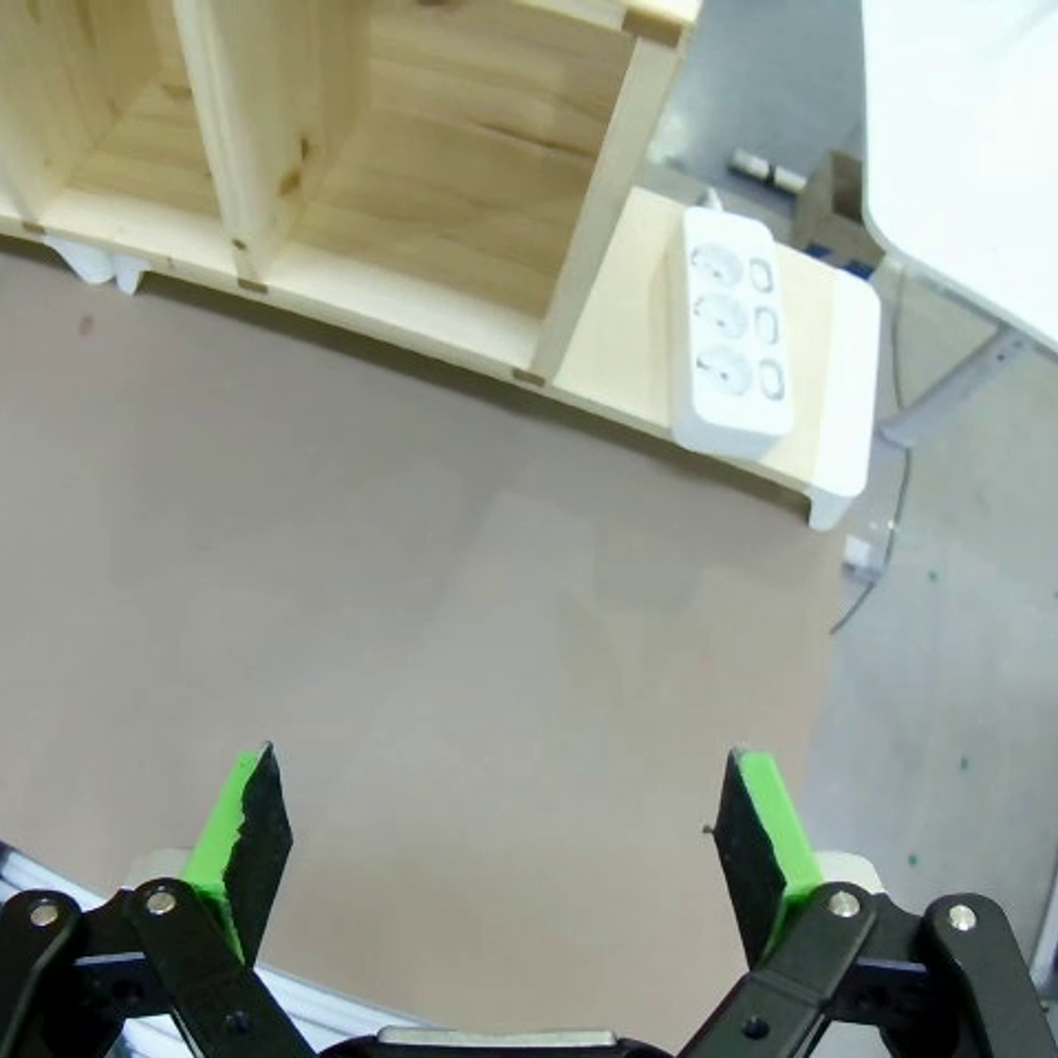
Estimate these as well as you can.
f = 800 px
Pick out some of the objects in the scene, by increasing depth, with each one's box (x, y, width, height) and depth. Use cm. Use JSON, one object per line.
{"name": "white power strip", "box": [663, 207, 131, 251], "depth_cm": 47.1}
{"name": "wooden shelf", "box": [187, 0, 448, 373], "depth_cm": 52.4}
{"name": "cardboard box", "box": [791, 152, 93, 126], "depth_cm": 157.6}

